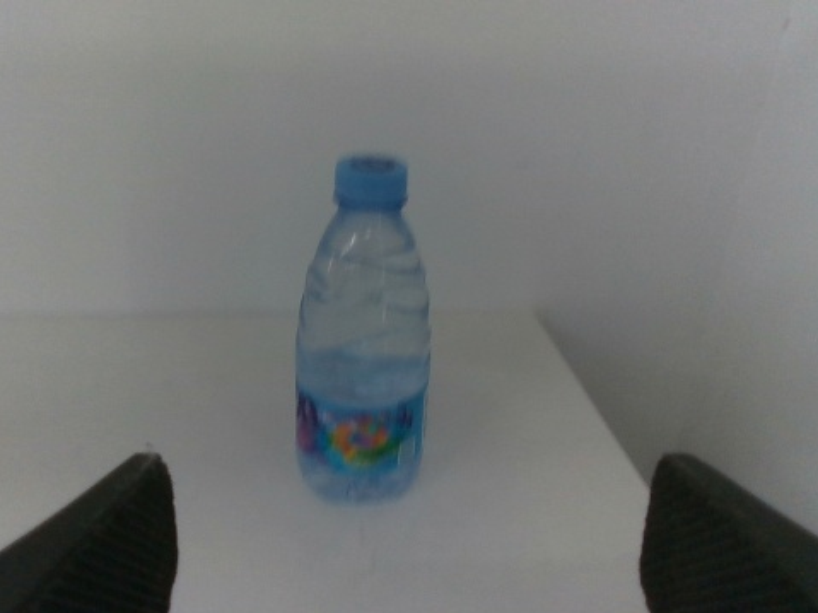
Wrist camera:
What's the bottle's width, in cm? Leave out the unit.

6.1

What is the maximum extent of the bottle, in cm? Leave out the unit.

16.8

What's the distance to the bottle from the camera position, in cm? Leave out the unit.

34.8

